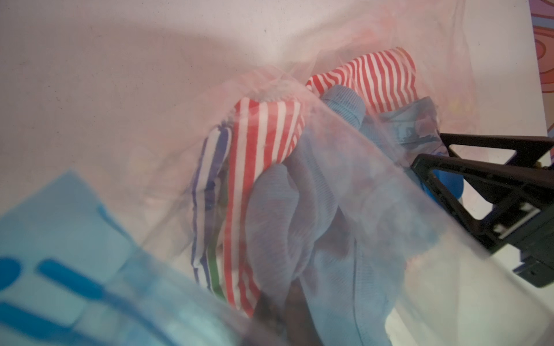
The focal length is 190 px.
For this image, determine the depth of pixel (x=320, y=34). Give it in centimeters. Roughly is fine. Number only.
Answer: 20
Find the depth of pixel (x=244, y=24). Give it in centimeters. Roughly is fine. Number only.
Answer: 18
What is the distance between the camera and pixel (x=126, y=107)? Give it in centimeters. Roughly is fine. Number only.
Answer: 15
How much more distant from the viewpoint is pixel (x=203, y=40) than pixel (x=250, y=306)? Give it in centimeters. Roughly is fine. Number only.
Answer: 5
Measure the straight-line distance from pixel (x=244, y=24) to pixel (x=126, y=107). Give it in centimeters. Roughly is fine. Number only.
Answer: 12
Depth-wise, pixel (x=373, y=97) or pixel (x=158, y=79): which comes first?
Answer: pixel (x=158, y=79)
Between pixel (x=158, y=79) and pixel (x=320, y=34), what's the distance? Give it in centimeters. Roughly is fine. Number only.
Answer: 16
